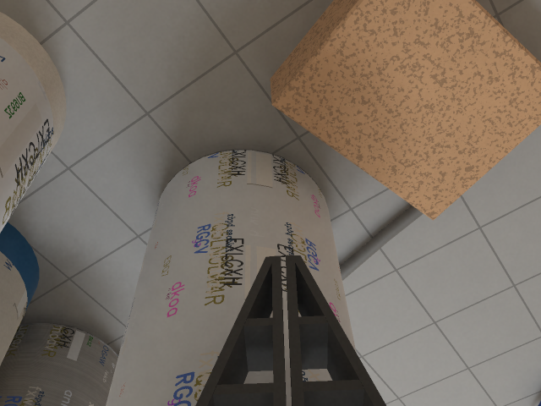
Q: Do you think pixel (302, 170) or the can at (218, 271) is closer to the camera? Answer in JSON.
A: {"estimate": "can at (218, 271)"}
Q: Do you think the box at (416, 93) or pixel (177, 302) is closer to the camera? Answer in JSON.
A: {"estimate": "pixel (177, 302)"}
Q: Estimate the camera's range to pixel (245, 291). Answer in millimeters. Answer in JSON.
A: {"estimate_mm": 138}
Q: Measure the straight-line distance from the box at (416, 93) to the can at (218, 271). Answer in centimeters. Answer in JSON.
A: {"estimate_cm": 8.0}
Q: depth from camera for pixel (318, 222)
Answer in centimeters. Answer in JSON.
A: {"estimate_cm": 18.2}
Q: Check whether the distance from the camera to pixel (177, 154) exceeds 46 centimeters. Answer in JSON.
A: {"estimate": false}
